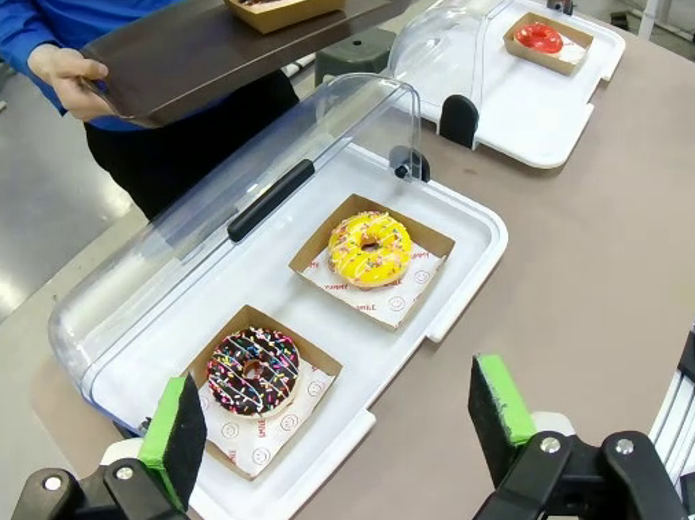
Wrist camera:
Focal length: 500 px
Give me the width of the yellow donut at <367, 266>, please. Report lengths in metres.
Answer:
0.091
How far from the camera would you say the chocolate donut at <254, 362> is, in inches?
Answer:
18.4
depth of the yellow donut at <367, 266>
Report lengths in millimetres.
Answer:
535
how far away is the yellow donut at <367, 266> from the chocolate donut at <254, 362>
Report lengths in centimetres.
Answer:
16.0
